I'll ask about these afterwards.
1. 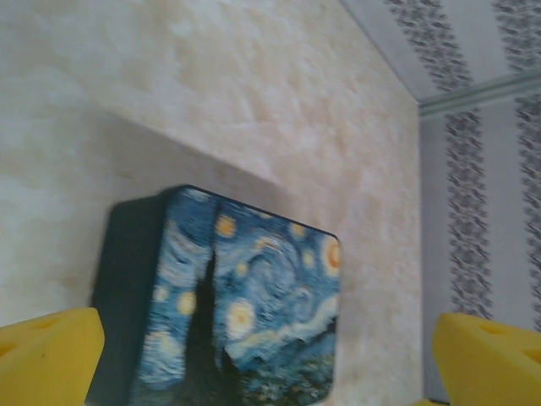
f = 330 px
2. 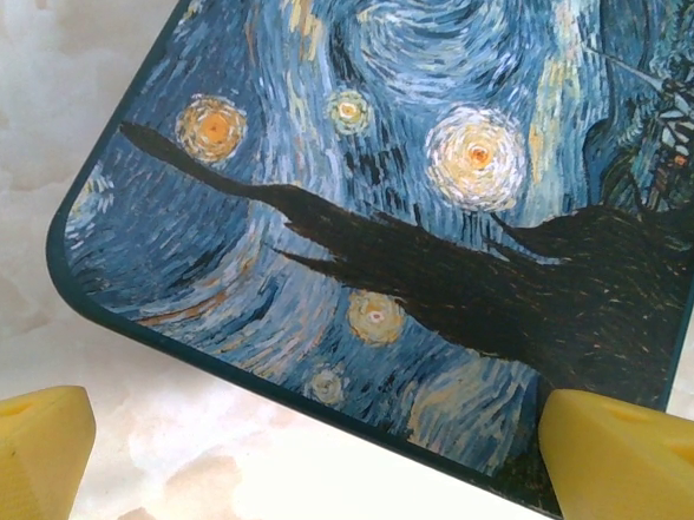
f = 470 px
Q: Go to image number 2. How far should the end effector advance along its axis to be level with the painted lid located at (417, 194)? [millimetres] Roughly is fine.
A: 22 millimetres
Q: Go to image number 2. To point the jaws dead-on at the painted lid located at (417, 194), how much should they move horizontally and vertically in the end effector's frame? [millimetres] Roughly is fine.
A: 21 millimetres to the right, 39 millimetres up
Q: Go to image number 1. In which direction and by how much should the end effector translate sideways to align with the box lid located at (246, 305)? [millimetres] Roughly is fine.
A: 12 millimetres to the left
